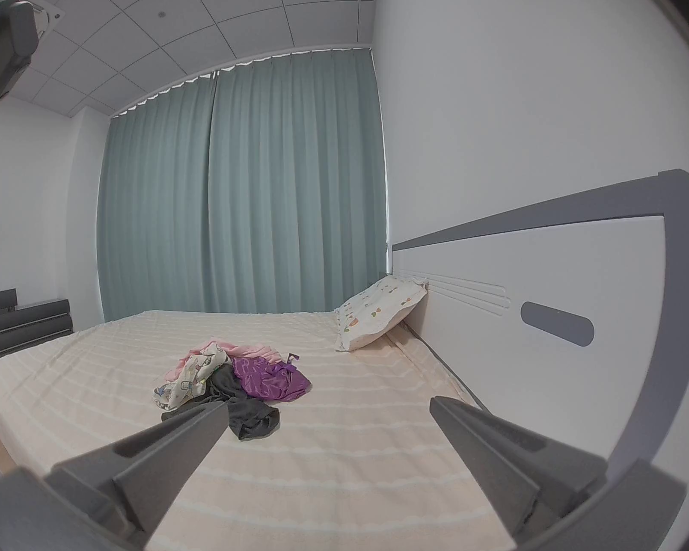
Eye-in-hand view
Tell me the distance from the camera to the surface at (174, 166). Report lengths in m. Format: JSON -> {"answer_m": 1.7}
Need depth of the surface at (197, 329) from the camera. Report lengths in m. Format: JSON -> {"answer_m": 1.1}
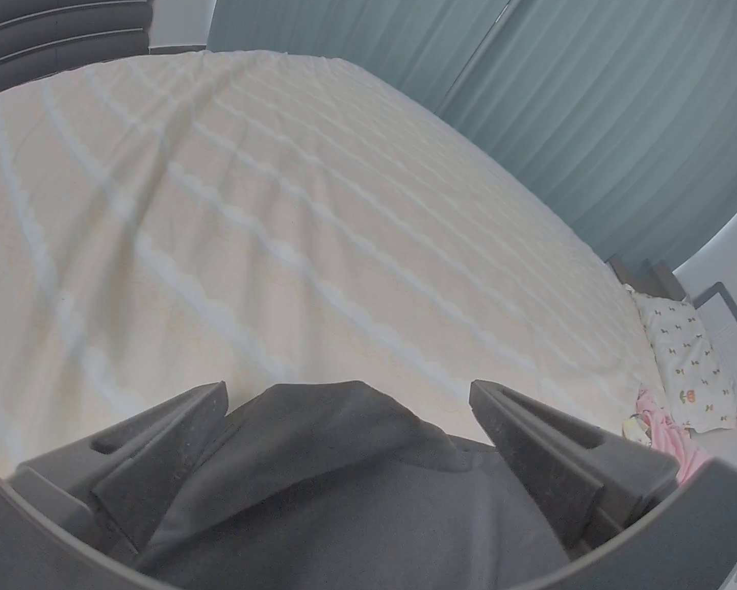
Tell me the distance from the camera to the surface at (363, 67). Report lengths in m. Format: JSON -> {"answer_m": 1.1}
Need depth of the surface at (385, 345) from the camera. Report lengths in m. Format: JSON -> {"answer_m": 0.2}
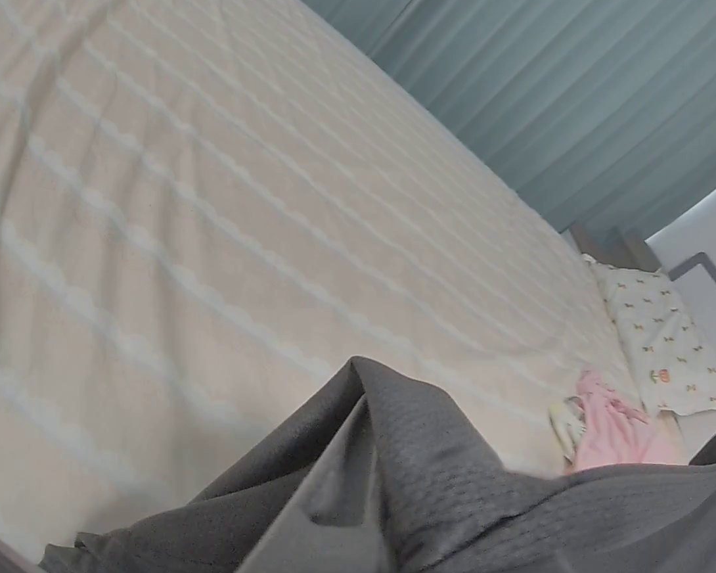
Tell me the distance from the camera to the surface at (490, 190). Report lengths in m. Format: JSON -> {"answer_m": 1.0}
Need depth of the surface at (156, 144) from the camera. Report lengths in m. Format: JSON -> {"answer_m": 0.3}
